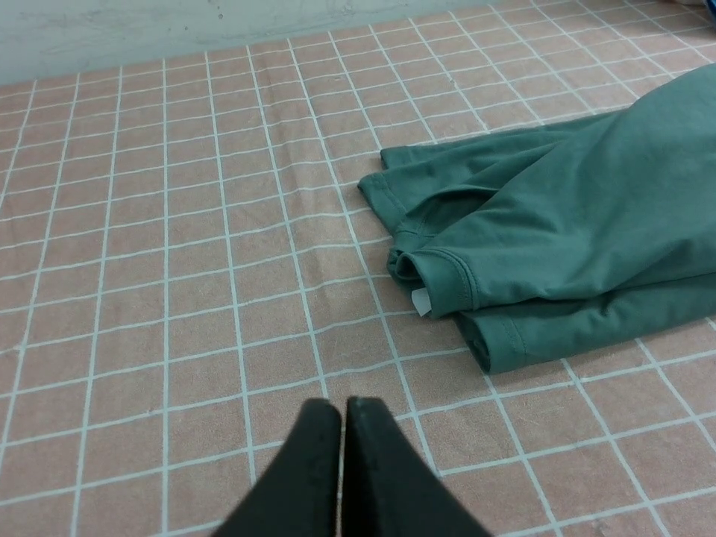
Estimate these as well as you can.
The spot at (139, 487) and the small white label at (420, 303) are 0.19 meters apart.
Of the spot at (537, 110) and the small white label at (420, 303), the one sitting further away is the spot at (537, 110).
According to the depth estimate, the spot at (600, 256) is 0.42 meters from the camera.
